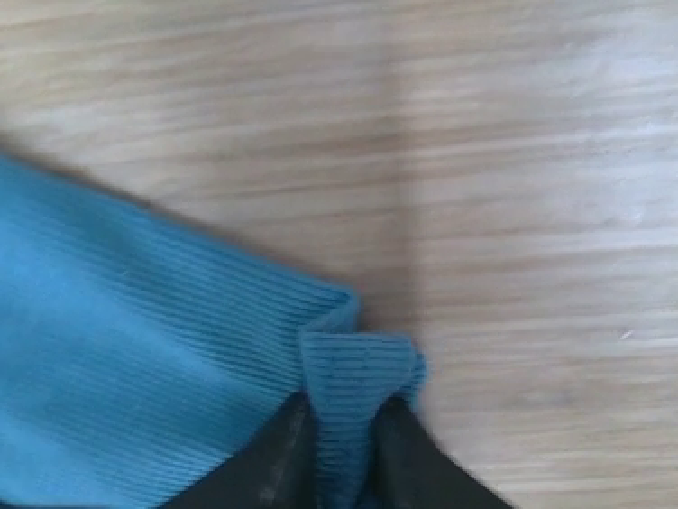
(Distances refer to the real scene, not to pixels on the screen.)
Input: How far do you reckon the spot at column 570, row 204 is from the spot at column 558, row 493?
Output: around 6.6 cm
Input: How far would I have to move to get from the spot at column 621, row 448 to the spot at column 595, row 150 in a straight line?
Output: around 6.5 cm
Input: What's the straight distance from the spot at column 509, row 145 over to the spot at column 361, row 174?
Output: around 2.7 cm
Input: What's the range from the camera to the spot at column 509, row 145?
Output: around 12.7 cm
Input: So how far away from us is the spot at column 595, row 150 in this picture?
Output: around 12.6 cm
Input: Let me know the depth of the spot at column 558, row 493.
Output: around 15.2 cm
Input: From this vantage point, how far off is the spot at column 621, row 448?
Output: around 14.6 cm
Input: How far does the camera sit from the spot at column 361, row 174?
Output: around 13.2 cm
